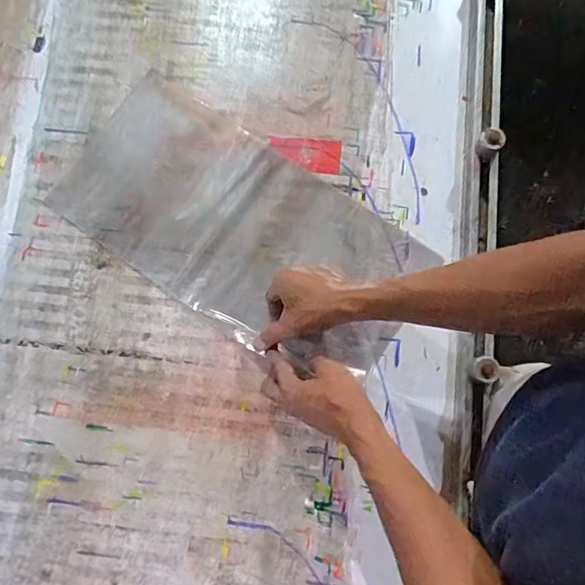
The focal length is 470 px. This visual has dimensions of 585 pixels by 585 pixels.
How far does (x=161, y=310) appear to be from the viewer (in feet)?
2.025

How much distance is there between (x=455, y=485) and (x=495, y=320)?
9.19 inches

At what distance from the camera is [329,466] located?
0.574 m

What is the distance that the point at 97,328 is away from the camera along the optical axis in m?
0.613

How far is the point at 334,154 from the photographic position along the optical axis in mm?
657

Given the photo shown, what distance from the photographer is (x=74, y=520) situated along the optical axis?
1.867 feet

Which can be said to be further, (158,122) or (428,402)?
(158,122)

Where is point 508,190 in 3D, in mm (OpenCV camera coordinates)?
(688, -326, 1501)

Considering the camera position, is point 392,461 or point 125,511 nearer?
point 392,461

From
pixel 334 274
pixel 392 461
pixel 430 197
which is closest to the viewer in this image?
pixel 392 461

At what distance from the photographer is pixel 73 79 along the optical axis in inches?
26.97

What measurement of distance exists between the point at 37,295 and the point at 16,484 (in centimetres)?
23.5

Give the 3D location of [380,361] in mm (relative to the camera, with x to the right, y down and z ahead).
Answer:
(113, 89, 603)

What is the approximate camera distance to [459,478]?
1.813 feet

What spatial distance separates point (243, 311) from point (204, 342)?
0.064 metres

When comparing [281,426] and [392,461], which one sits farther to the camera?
[281,426]

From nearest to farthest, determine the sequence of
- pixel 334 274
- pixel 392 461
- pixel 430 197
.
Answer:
pixel 392 461, pixel 334 274, pixel 430 197

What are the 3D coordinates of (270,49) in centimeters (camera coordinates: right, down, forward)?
(-3.2, -35.8, 69.4)

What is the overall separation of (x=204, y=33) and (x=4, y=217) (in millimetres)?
387

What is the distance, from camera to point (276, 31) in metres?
0.698

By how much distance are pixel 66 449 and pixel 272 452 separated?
0.256 m

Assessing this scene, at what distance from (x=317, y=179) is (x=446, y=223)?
0.184 m

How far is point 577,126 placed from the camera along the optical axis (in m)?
1.384
